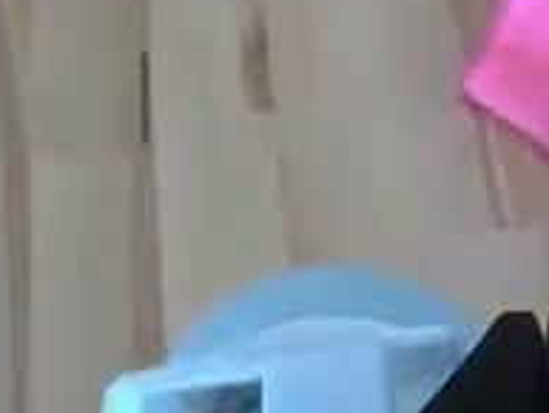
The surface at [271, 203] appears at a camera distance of 13.4 inches.
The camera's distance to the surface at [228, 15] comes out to 14.4 inches.
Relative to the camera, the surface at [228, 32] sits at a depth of 14.3 inches.
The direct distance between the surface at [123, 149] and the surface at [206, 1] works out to 2.6 inches.
